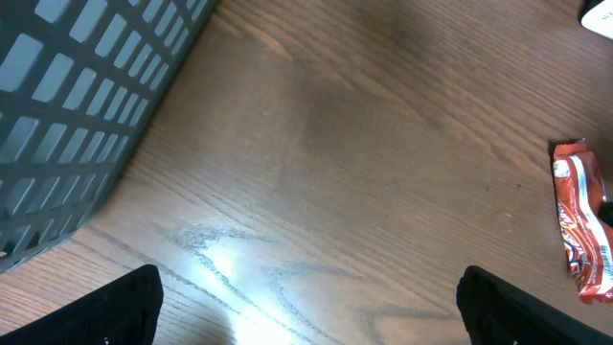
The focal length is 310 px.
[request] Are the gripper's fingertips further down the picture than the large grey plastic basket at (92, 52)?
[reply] Yes.
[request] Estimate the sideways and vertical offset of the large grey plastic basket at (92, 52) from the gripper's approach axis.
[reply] 0.123 m to the left / 0.057 m up.
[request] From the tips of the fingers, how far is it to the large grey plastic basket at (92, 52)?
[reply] 0.180 m.
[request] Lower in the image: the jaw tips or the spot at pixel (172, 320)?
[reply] The spot at pixel (172, 320).
